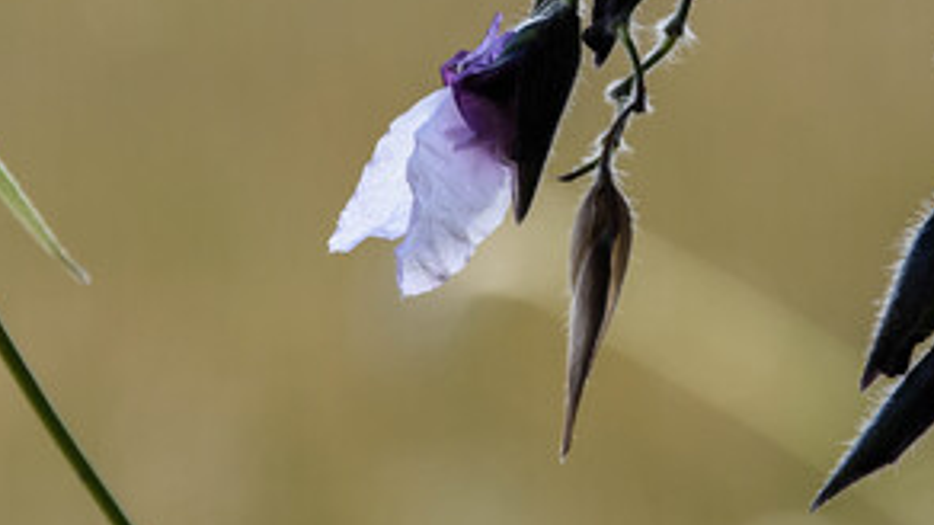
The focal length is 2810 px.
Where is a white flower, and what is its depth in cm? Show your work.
Location: (427, 193)
Edge pixels: (401, 289), (452, 91)
Size in the image = √((452 - 401)² + (289 - 91)²) = 204 px
Physical size ≈ 1.3 cm
Depth = focal length × physical size / size in the image = 2810 × 1.3 / 204 = 17.9 cm
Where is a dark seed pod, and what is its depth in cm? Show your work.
Location: (593, 283)
Edge pixels: (564, 456), (609, 177)
Size in the image = √((609 - 564)² + (456 - 177)²) = 283 px
Physical size ≈ 1.8 cm
Depth = focal length × physical size / size in the image = 2810 × 1.8 / 283 = 17.9 cm
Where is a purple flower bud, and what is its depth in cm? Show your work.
Location: (519, 91)
Edge pixels: (516, 219), (535, 14)
Size in the image = √((535 - 516)² + (219 - 14)²) = 206 px
Physical size ≈ 1.3 cm
Depth = focal length × physical size / size in the image = 2810 × 1.3 / 206 = 17.7 cm
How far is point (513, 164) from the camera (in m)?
0.174
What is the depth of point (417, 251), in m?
0.173
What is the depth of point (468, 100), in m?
0.173
